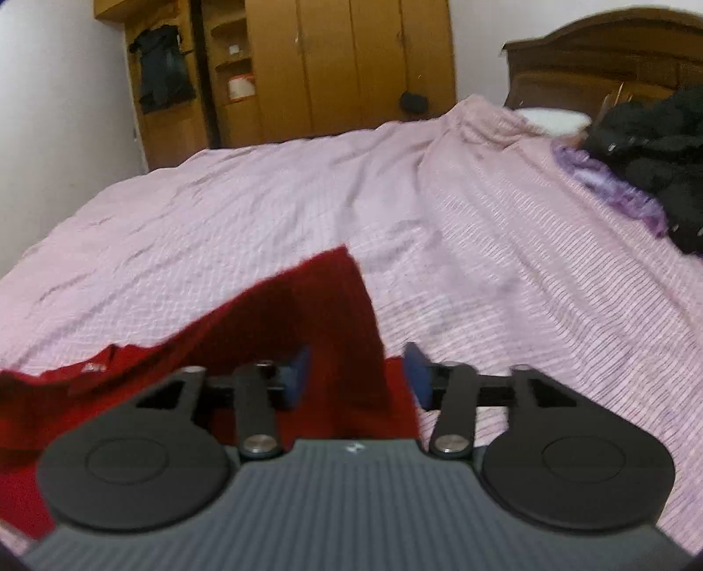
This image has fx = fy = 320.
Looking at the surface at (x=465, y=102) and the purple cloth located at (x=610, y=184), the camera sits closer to the purple cloth located at (x=610, y=184).
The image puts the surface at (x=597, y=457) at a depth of 0.043 m.
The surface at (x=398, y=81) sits 2.194 m from the camera.
